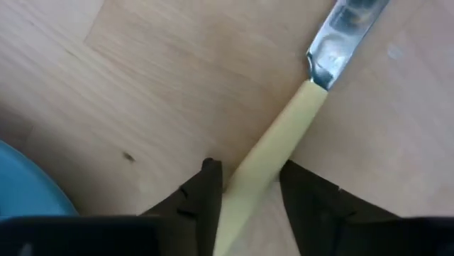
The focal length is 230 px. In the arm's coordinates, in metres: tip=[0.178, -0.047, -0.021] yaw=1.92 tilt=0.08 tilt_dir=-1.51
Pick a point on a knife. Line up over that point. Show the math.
Knife: at (353, 15)
Where the gripper would land: (250, 167)
Offset right in the image ≈ 0.034 m
Offset up in the image ≈ 0.065 m
Image right, in the arm's axes = (cos(yaw), sin(yaw)) = (cos(1.92), sin(1.92)) = (-0.342, 0.940)
Image up, in the arm's axes = (-sin(yaw), cos(yaw)) = (-0.940, -0.342)
Move = offset right × image right + offset up × image up = 0.034 × (-0.342, 0.940) + 0.065 × (-0.940, -0.342) = (-0.073, 0.010) m
Goal = tip + move = (0.178, -0.047) + (-0.073, 0.010) = (0.105, -0.037) m
Length of the move = √((-0.073)² + 0.010²) = 0.074 m
Lined up before the move (within 0.02 m)? 0.074 ≥ 0.02, so no
